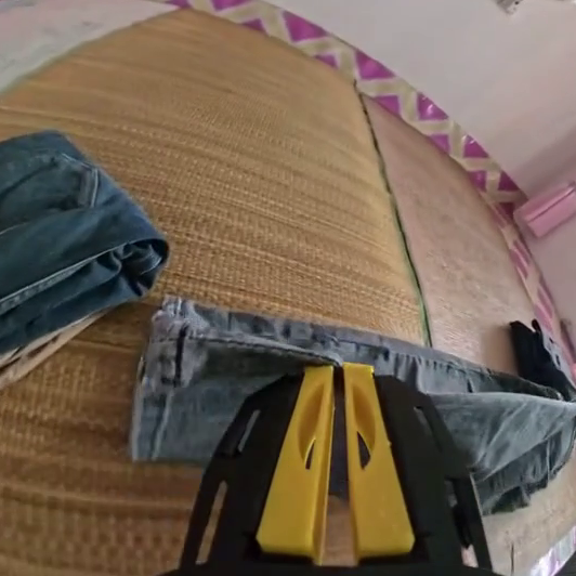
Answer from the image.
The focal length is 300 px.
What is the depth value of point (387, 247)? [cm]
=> 60.3 cm
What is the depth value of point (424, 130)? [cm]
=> 153.1 cm
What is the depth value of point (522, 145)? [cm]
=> 149.6 cm
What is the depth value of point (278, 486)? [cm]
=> 6.6 cm
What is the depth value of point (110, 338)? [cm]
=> 27.7 cm
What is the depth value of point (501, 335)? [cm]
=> 72.0 cm
